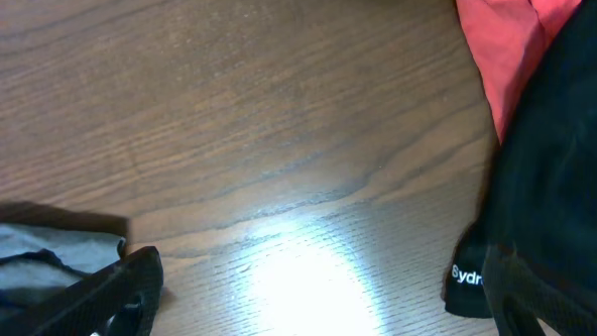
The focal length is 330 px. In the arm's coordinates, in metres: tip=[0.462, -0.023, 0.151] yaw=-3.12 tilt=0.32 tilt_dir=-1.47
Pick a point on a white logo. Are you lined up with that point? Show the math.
White logo: at (474, 280)
Where the gripper would land: (325, 176)
Error right in the image ≈ 0.114 m
Error up in the image ≈ -0.078 m
Image right, in the arm's axes = (cos(yaw), sin(yaw)) = (cos(-3.12), sin(-3.12)) = (-1.000, -0.022)
Image up, in the arm's axes = (-sin(yaw), cos(yaw)) = (0.022, -1.000)
Move = error right × image right + error up × image up = 0.114 × (-1.000, -0.022) + (-0.078) × (0.022, -1.000) = (-0.116, 0.075) m
Target = tip + move = (0.462, -0.023) + (-0.116, 0.075) = (0.346, 0.052) m
Length of the move = √((-0.116)² + 0.075²) = 0.138 m
Lined up (within 0.02 m)? 0.138 ≥ 0.02, so no
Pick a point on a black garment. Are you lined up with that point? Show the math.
Black garment: at (557, 216)
Where the gripper would land: (325, 176)
Error right in the image ≈ 0.167 m
Error up in the image ≈ -0.025 m
Image right, in the arm's axes = (cos(yaw), sin(yaw)) = (cos(-3.12), sin(-3.12)) = (-1.000, -0.022)
Image up, in the arm's axes = (-sin(yaw), cos(yaw)) = (0.022, -1.000)
Move = error right × image right + error up × image up = 0.167 × (-1.000, -0.022) + (-0.025) × (0.022, -1.000) = (-0.168, 0.021) m
Target = tip + move = (0.462, -0.023) + (-0.168, 0.021) = (0.294, -0.002) m
Length of the move = √((-0.168)² + 0.021²) = 0.169 m
Lined up (within 0.02 m)? 0.169 ≥ 0.02, so no
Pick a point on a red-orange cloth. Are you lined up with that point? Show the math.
Red-orange cloth: at (516, 6)
Where the gripper would land: (325, 176)
Error right in the image ≈ 0.130 m
Error up in the image ≈ 0.121 m
Image right, in the arm's axes = (cos(yaw), sin(yaw)) = (cos(-3.12), sin(-3.12)) = (-1.000, -0.022)
Image up, in the arm's axes = (-sin(yaw), cos(yaw)) = (0.022, -1.000)
Move = error right × image right + error up × image up = 0.130 × (-1.000, -0.022) + 0.121 × (0.022, -1.000) = (-0.127, -0.124) m
Target = tip + move = (0.462, -0.023) + (-0.127, -0.124) = (0.335, -0.147) m
Length of the move = √((-0.127)² + (-0.124)²) = 0.177 m
Lined up (within 0.02 m)? 0.177 ≥ 0.02, so no
